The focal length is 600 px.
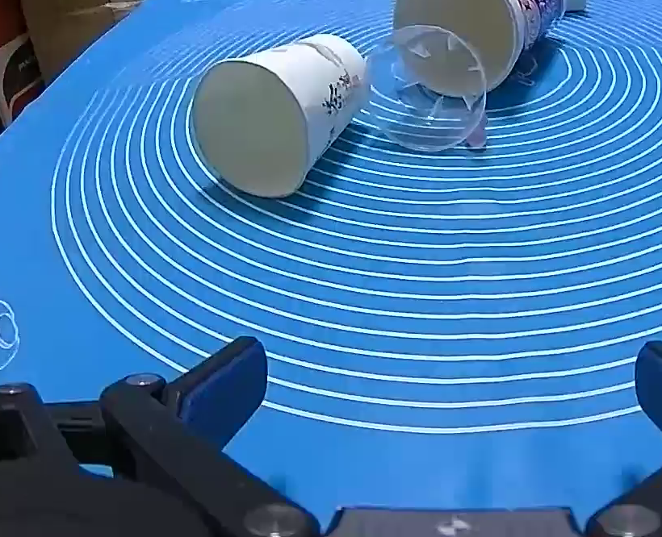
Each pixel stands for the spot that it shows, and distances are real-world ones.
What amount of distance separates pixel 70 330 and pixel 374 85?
0.747 ft

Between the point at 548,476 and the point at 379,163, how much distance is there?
0.177 metres

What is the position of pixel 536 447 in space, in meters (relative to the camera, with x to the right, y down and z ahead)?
(0.058, 0.054, 0.165)

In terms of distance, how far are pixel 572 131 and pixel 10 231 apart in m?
0.305

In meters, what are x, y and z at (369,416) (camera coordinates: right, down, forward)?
(0.011, 0.046, 0.184)

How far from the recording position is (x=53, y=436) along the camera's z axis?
0.260 feet

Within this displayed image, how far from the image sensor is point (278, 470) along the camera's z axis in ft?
0.574

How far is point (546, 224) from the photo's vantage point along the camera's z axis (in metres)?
0.237

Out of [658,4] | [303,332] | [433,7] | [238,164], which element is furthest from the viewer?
[658,4]

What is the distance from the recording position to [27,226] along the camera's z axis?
29.5 cm

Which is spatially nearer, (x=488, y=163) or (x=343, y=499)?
(x=343, y=499)

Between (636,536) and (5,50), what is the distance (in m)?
1.267

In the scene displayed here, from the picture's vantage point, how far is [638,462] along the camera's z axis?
153mm

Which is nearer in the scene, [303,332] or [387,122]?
[303,332]

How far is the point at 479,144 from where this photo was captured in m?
0.287

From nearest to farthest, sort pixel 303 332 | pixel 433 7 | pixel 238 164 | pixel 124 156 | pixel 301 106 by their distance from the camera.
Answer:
pixel 303 332 < pixel 301 106 < pixel 238 164 < pixel 433 7 < pixel 124 156

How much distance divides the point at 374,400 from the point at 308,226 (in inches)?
3.79

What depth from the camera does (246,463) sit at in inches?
7.02

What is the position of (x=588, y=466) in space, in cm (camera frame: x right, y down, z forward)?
(7.1, 5.9, 15.6)

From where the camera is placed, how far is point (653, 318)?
19.0 centimetres

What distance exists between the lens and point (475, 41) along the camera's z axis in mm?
300

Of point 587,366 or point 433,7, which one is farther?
point 433,7

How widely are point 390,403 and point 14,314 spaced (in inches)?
6.79
